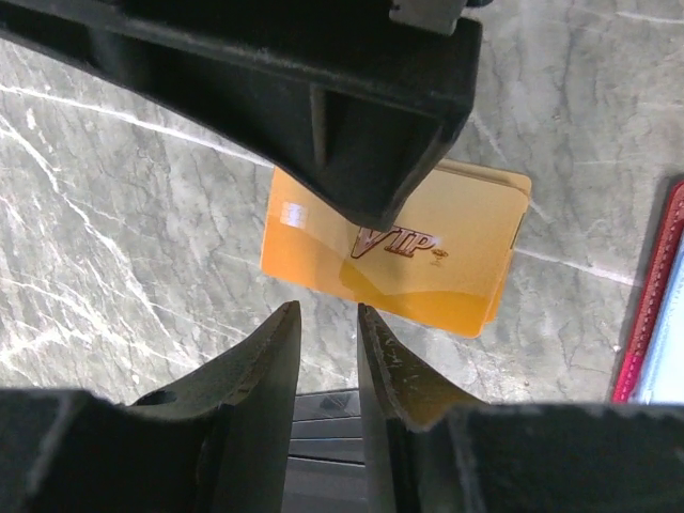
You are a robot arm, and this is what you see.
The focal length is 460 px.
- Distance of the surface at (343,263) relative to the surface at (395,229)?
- About 2.4 cm apart.
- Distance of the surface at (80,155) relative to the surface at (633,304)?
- About 23.0 cm apart.
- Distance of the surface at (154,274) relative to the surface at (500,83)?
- About 16.4 cm apart.
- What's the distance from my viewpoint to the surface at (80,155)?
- 20.8 cm or so.
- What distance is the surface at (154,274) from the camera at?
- I'd say 21.2 cm.
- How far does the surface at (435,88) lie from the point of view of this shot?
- Close to 6.8 cm.
